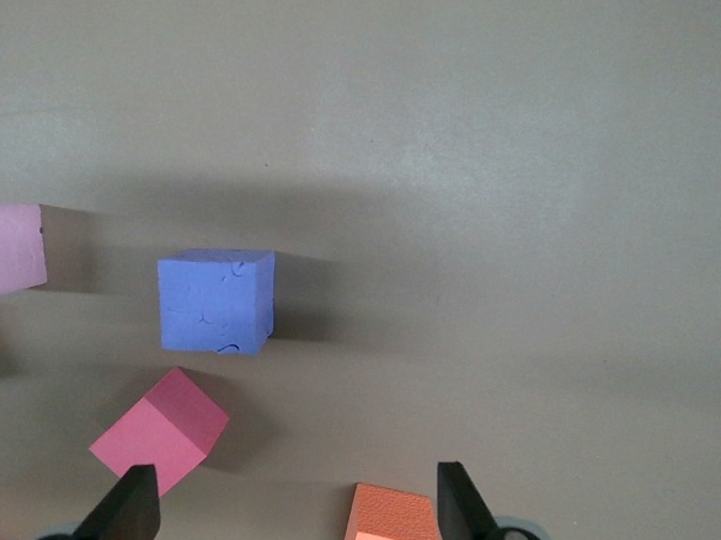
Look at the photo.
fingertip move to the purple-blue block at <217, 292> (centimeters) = left: 5.8, up: 4.7, forward: 13.8
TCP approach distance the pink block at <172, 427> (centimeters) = 15.2
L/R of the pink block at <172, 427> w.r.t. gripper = left
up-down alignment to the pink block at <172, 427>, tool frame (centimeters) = down: 4.6
